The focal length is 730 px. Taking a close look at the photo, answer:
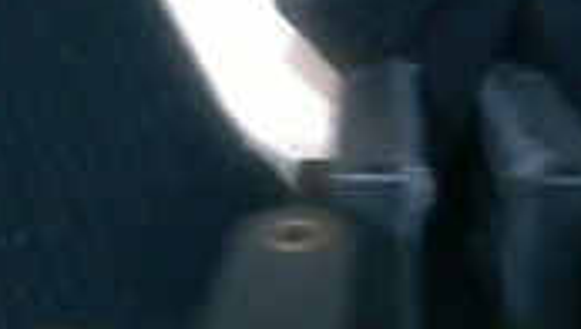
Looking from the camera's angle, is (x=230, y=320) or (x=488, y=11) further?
(x=488, y=11)

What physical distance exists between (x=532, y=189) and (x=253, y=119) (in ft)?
0.17

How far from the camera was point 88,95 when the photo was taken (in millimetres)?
99

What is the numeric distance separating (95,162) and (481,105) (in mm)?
51

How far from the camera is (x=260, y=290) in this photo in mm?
66

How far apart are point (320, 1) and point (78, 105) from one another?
3.5 cm

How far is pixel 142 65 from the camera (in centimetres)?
9.9

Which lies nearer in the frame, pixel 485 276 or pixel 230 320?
pixel 230 320

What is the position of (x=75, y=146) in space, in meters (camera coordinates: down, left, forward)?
(-0.003, 0.028, 0.099)

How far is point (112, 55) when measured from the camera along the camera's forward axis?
100 mm

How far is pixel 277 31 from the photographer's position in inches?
4.60

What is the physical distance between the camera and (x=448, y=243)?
92 mm

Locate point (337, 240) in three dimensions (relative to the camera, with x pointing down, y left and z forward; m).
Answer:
(0.007, -0.005, 0.072)

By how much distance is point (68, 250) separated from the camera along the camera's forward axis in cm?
9.7

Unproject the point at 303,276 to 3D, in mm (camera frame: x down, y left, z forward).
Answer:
(10, -1, 68)

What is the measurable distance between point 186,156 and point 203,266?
0.56 inches

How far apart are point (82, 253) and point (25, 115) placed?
20 millimetres

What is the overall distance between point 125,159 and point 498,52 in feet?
0.17

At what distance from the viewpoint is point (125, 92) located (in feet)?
0.32

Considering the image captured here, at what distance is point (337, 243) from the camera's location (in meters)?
0.07
